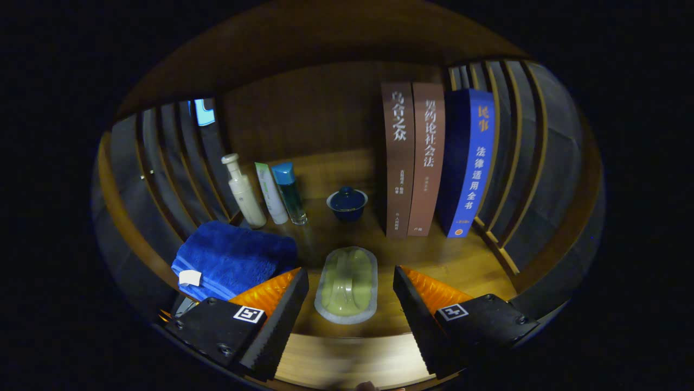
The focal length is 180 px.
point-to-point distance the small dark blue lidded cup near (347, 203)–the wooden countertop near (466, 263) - 23.0 cm
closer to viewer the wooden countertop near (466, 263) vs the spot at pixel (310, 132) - the wooden countertop near (466, 263)
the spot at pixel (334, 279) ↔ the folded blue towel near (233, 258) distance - 14.3 cm
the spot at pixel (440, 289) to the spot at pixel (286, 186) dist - 27.7 cm
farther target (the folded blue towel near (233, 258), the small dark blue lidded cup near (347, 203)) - the small dark blue lidded cup
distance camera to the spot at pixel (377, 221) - 33.4 cm
